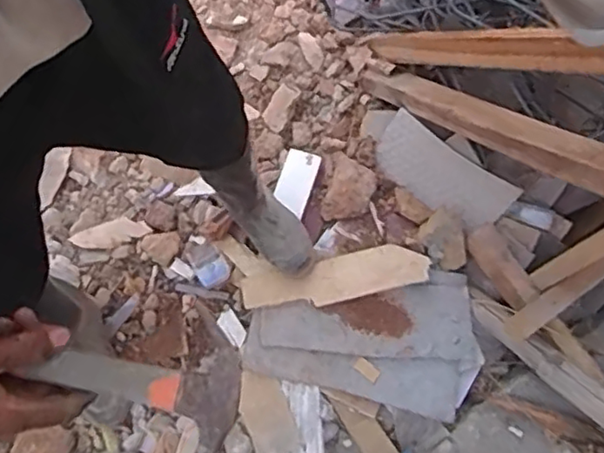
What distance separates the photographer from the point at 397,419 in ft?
3.822

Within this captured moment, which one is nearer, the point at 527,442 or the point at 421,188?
the point at 527,442

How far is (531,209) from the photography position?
1.217 meters

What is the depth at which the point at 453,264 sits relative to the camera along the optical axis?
1245 millimetres

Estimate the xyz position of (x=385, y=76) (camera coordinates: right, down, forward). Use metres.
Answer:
(0.178, -0.322, 1.356)

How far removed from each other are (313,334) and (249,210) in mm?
266

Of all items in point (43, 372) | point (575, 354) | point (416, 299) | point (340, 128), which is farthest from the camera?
point (340, 128)

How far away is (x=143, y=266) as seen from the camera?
4.248ft

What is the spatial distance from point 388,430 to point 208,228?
52.7cm

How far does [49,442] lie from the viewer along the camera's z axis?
1.148 metres

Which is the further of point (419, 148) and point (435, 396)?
point (419, 148)

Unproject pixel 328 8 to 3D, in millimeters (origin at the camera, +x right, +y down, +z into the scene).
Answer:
(60, -493, 1430)

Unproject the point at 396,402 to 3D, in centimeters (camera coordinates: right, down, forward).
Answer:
(17.3, 32.1, 115.8)

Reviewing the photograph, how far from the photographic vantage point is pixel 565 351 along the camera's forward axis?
1.107 m

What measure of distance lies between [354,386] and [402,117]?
55.3 cm

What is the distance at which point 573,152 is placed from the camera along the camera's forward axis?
3.087 feet

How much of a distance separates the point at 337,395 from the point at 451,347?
233mm

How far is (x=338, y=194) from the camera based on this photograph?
131.4 centimetres

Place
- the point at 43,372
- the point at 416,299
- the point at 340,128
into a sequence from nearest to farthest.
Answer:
the point at 43,372 → the point at 416,299 → the point at 340,128

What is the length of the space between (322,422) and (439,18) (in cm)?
80.1

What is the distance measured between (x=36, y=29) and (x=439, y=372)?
0.955 m

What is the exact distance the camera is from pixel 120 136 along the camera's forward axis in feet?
2.942
